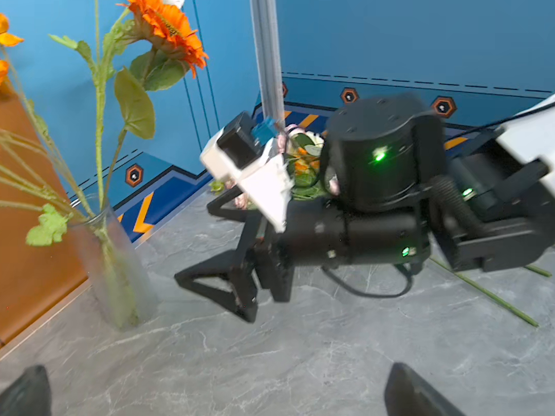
* **pixel 151,201 vs the orange sunflower at 165,25 closest:** The orange sunflower at 165,25.
* **distance from camera to pixel 20,106:** 46.6 cm.
* **pixel 20,106 → the orange sunflower at 165,25 length:** 30.7 cm.
* **farther from lens, pixel 188,162 or pixel 67,273:** Pixel 188,162.
* **depth at pixel 189,130:** 76.6 cm.
* **distance from camera to pixel 182,370:** 47.9 cm.
